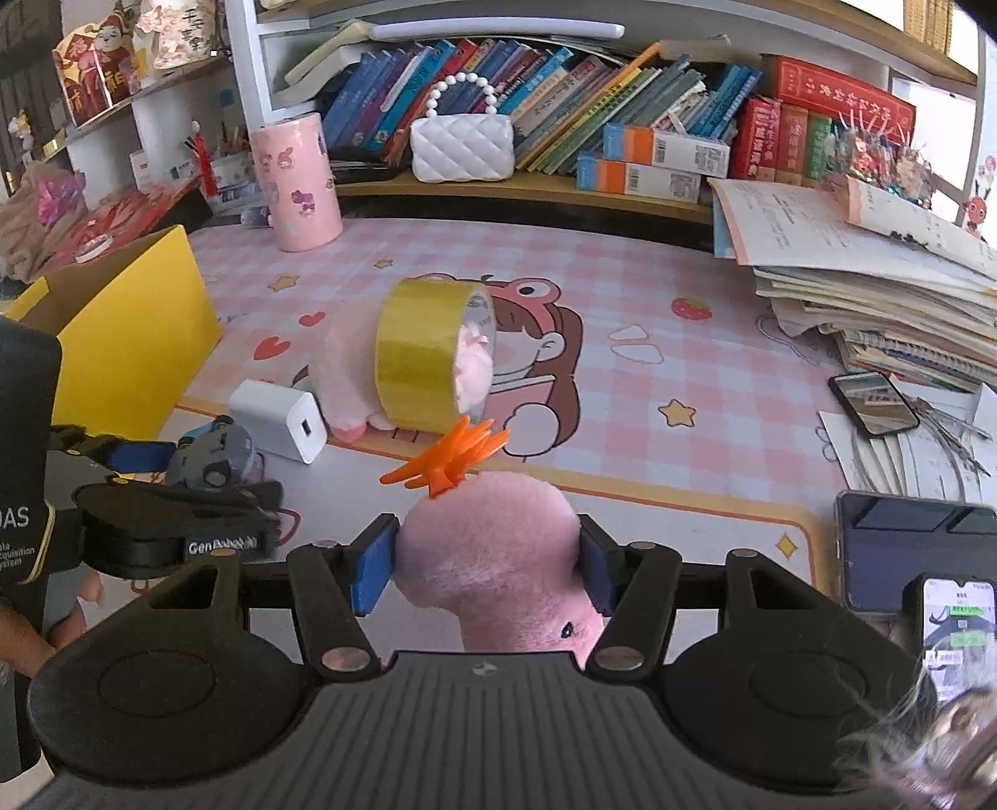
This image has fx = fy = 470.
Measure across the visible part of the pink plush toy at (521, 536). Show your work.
True size ≈ 4.5 cm
Opposite edges: (442, 607), (565, 498)
Apparent size = √((565 - 442)² + (607 - 498)²) = 164 px
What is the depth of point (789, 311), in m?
0.321
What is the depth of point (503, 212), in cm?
54.5
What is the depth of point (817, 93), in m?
0.352
